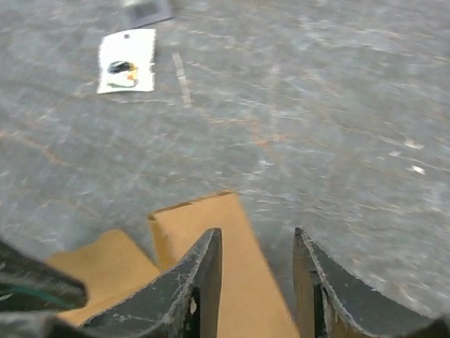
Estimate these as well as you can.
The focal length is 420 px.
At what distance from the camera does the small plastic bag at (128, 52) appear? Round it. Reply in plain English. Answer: The small plastic bag at (128, 52) is at a depth of 0.40 m.
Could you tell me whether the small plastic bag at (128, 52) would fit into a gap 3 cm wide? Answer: no
